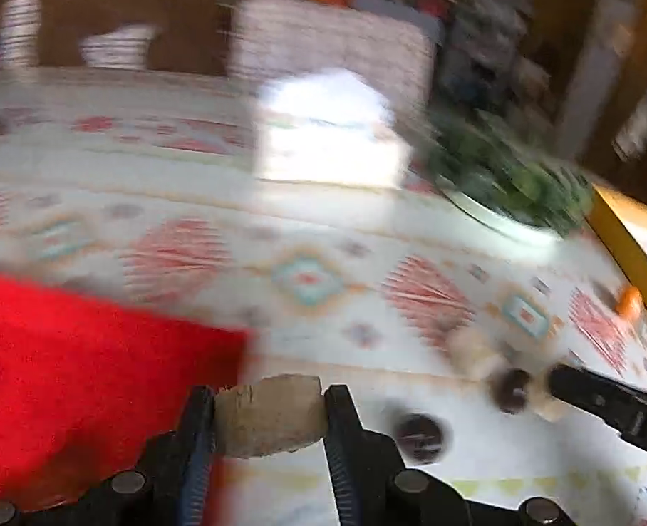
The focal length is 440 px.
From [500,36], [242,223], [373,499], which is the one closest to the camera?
[373,499]

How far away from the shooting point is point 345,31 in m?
0.81

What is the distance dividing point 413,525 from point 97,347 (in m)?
0.20

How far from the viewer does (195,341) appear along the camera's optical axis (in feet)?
0.69

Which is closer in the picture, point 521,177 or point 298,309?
point 298,309

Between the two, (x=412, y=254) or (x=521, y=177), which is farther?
(x=521, y=177)

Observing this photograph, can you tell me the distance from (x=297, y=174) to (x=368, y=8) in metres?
2.60

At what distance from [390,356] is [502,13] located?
4008 mm

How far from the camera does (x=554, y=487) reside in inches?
8.38

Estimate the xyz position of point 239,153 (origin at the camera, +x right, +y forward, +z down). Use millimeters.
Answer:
(-82, 427, -111)

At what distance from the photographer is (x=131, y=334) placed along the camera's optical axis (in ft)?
0.69

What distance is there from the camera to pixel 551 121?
9.583ft

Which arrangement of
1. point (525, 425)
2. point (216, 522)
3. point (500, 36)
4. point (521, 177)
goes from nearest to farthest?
point (216, 522) < point (525, 425) < point (521, 177) < point (500, 36)

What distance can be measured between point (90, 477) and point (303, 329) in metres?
0.15

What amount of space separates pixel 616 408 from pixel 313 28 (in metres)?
0.84

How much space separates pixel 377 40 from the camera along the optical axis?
830mm

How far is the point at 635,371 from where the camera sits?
31.5 cm

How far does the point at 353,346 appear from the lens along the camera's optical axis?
266 millimetres

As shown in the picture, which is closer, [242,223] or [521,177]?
[242,223]

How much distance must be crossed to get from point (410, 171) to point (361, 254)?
18.9 centimetres

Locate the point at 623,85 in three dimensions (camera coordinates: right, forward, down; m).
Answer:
(1.894, 2.088, -1.104)

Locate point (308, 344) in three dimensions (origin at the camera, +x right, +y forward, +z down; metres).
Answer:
(-0.009, 0.258, 0.048)

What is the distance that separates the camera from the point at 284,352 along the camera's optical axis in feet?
0.82
